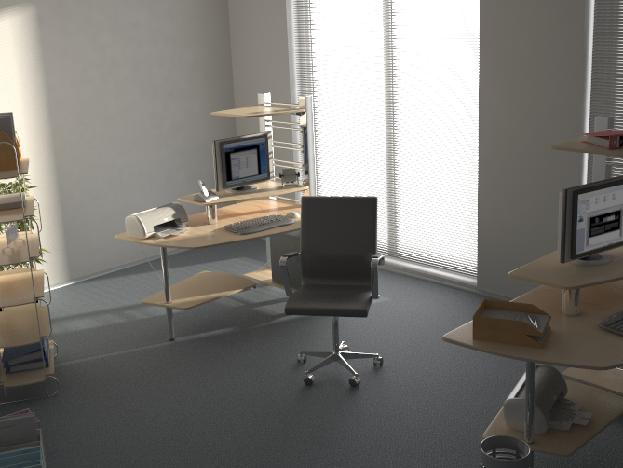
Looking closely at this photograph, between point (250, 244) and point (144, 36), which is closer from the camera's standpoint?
point (144, 36)

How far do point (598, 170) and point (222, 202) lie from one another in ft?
8.46

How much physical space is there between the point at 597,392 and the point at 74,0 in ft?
16.3

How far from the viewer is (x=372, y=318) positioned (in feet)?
19.7

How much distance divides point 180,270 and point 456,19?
3.17 meters

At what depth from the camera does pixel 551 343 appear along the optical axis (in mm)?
3694

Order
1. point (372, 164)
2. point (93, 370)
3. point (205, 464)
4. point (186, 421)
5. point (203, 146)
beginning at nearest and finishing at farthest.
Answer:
point (205, 464) < point (186, 421) < point (93, 370) < point (372, 164) < point (203, 146)

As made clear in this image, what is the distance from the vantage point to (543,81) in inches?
222

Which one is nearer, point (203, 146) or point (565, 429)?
point (565, 429)

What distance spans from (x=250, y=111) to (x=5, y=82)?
1965mm

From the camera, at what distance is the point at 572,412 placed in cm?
400

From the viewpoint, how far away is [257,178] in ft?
20.3

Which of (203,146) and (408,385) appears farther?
(203,146)

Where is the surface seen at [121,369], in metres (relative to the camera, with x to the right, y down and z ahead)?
(-1.23, 0.88, 5.34)

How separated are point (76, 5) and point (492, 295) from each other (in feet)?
13.3

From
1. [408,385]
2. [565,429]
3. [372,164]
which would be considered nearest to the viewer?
[565,429]

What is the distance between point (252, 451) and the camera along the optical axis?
431 centimetres

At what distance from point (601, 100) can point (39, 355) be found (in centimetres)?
395

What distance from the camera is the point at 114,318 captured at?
6226 mm

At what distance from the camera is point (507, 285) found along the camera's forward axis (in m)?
6.22

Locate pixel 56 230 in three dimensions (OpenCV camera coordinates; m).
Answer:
(-2.14, -0.03, 6.89)

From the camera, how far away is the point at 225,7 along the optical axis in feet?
25.4

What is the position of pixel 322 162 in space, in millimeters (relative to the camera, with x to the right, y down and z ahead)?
(100, -643, 7445)
